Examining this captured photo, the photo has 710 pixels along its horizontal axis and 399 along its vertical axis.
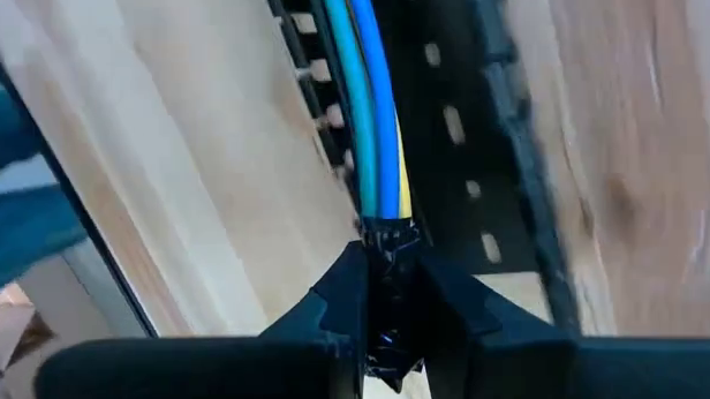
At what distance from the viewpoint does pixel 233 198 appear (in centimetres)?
20.0

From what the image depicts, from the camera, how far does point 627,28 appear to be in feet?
0.331

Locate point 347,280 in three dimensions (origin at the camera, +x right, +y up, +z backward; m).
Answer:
(-0.002, -0.017, -0.078)

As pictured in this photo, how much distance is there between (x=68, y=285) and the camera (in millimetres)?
1989

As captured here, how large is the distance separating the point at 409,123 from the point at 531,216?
0.055 metres

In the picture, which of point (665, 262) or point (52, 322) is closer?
point (665, 262)

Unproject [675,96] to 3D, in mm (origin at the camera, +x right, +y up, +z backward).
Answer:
(89, 29, -102)

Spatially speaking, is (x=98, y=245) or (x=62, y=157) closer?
(x=62, y=157)

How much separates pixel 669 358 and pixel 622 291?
11.5cm

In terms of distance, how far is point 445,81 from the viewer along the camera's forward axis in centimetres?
12.8

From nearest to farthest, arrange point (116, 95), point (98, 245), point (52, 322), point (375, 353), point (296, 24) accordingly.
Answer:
point (375, 353) < point (296, 24) < point (116, 95) < point (98, 245) < point (52, 322)

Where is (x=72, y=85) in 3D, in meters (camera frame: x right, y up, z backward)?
(-0.173, 0.069, -0.226)

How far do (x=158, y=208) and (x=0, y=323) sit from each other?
2.472m

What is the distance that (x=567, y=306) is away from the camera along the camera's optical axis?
0.140 meters

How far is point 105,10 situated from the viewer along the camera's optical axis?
188 mm

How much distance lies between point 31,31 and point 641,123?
311 mm

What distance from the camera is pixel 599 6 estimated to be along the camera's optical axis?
0.102 m

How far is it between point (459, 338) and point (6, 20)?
316 mm

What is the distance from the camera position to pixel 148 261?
266 mm

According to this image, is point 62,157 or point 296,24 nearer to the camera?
point 296,24

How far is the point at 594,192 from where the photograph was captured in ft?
0.395

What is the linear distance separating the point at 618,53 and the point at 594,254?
0.065 m

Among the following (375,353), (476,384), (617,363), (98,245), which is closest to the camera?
(617,363)
